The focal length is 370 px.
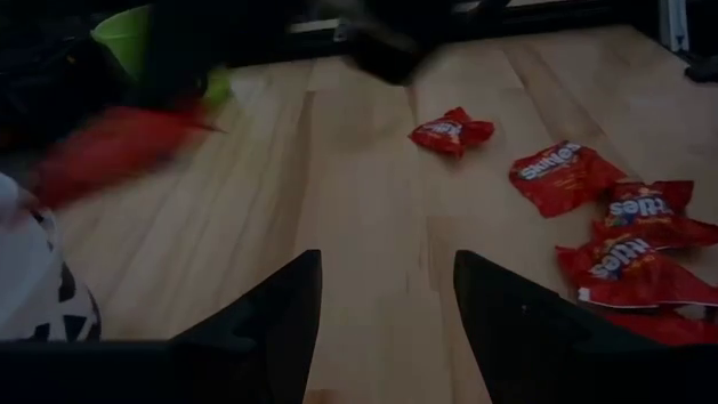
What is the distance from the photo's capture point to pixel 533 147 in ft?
1.180

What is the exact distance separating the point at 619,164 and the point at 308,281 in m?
0.349

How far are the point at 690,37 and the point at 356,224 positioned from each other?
1.655ft

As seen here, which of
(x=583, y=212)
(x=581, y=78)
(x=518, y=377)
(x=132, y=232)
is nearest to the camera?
(x=518, y=377)

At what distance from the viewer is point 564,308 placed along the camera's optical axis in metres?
0.070

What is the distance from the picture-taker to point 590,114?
389 millimetres

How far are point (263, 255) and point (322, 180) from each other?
9.8 cm

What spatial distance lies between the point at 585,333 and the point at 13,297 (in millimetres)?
251

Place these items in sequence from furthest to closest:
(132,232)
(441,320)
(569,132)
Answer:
(569,132) → (132,232) → (441,320)

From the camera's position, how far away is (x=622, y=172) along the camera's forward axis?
292 millimetres

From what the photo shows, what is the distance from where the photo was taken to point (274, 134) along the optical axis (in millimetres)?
440

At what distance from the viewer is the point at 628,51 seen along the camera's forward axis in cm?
48.1

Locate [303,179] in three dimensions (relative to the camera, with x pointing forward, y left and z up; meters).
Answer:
(0.368, 0.056, 0.022)

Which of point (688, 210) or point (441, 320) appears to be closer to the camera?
point (441, 320)

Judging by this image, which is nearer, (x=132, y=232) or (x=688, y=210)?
(x=688, y=210)

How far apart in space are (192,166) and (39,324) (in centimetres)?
23.5

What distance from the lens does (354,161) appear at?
380 mm

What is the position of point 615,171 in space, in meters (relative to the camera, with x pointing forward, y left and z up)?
(0.293, -0.205, 0.024)

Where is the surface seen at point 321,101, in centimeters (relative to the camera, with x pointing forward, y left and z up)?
(48.5, 5.0, 13.2)

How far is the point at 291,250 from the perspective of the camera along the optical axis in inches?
11.90

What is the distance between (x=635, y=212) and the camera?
0.266 m

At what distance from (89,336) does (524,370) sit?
0.913 feet

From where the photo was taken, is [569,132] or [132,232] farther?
[569,132]
